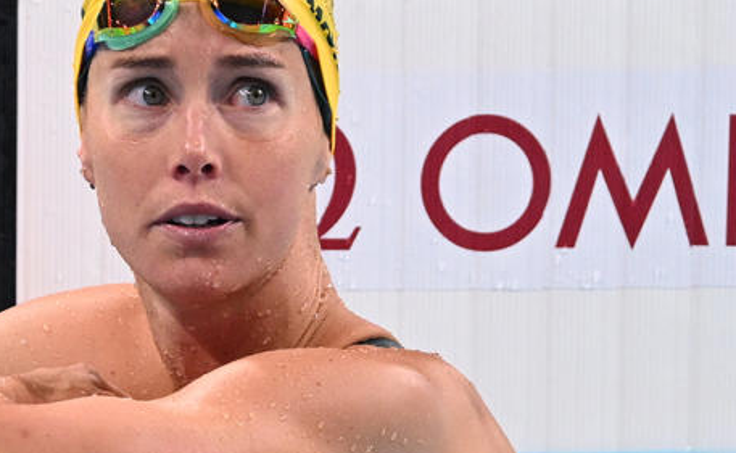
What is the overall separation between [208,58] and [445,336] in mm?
5818

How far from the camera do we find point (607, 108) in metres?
12.5

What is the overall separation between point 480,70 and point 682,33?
0.63m

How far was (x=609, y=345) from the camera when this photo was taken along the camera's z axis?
41.0 feet

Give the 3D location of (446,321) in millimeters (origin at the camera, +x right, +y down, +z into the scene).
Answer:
(241, 290, 12499)

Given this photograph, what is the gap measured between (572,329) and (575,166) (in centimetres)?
50

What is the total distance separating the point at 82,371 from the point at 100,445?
71cm

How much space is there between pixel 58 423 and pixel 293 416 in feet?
1.53

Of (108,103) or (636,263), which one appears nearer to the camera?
(108,103)

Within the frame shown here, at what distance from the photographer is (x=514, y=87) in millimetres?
12547

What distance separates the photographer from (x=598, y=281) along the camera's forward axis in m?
12.5

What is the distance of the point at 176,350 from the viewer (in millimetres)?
7239

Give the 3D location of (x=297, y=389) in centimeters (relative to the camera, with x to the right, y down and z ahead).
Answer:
(-11, 26, 648)

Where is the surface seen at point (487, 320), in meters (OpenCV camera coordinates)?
(0.36, 0.29, 12.52)

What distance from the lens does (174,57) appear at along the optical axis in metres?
6.73

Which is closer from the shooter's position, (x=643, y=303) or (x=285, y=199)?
(x=285, y=199)

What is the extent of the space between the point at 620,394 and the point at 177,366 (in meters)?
5.36

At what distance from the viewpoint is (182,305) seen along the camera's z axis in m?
7.00

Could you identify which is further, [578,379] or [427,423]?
[578,379]

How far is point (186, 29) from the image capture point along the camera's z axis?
677cm

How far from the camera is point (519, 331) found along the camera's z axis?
12.5m
